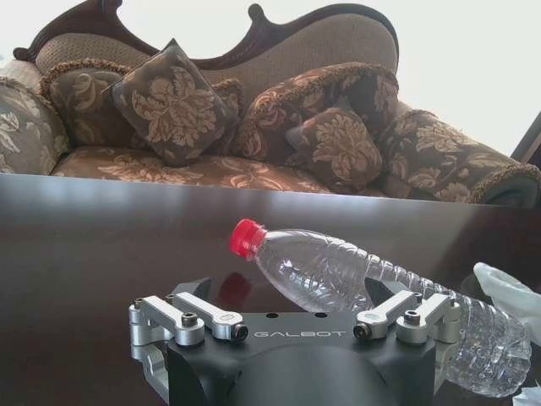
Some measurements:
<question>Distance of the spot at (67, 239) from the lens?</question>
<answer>28.0 centimeters</answer>
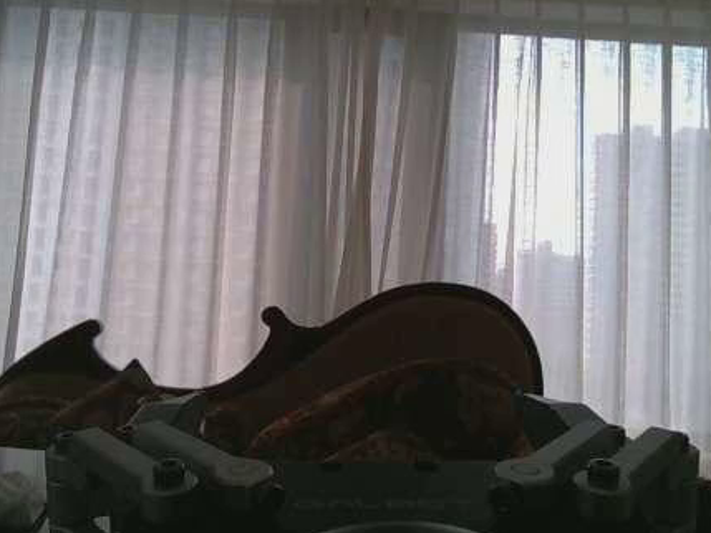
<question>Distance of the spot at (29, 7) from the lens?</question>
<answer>256.9 centimeters</answer>
